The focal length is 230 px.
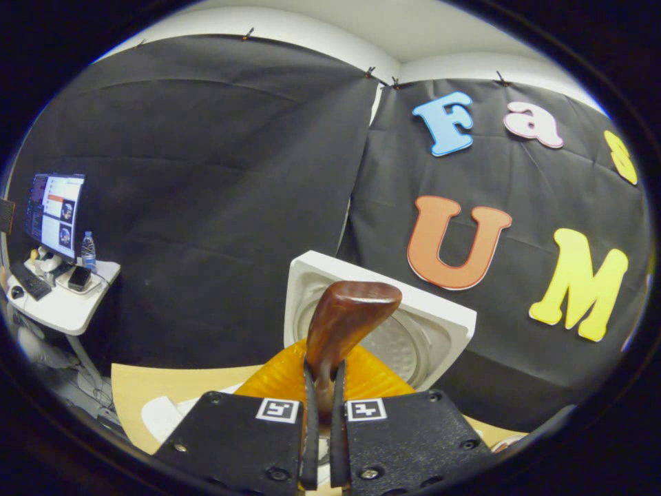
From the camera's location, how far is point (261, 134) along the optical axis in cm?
87.4

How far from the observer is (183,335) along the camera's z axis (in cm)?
85.8

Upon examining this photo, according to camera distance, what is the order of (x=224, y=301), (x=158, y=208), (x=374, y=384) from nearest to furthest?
(x=374, y=384)
(x=158, y=208)
(x=224, y=301)

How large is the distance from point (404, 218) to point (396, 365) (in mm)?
592

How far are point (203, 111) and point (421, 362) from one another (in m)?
1.205

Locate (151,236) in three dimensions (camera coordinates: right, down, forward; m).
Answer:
(-0.760, -0.060, 0.710)

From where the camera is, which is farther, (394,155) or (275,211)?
(275,211)

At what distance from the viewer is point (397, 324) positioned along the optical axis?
0.207m

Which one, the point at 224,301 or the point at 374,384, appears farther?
the point at 224,301

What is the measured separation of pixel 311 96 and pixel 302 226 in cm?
77.4

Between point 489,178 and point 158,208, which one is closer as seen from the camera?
point 489,178

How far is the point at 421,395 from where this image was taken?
0.209ft

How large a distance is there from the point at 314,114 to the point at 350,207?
0.535 meters

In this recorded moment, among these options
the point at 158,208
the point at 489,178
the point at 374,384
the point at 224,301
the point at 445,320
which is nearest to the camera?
the point at 374,384

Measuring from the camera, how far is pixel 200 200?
2.708 feet

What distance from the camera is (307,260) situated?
0.872ft

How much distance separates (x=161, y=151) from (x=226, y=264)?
2.252 feet

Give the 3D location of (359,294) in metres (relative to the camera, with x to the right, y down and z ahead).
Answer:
(0.011, 0.020, 0.083)

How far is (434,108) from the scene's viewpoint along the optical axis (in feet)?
2.055

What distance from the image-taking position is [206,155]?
78.6 cm

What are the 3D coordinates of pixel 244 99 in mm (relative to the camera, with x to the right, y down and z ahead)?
(-411, -839, 792)

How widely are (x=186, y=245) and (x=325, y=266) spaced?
0.848 m

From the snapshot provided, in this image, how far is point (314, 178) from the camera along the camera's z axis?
83.9 centimetres
